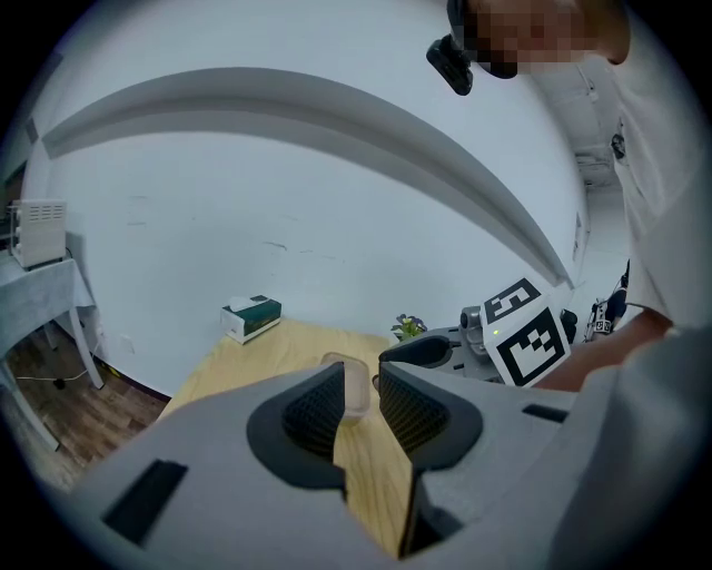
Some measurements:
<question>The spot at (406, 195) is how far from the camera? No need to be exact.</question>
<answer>Roughly 578 mm.</answer>
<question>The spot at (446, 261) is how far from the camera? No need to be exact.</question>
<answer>Roughly 699 mm.</answer>
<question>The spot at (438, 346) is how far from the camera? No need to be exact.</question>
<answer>Roughly 191 mm.</answer>
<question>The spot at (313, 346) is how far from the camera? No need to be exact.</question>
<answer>Roughly 457 mm.</answer>
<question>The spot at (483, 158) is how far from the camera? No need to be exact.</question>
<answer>Roughly 446 mm.</answer>
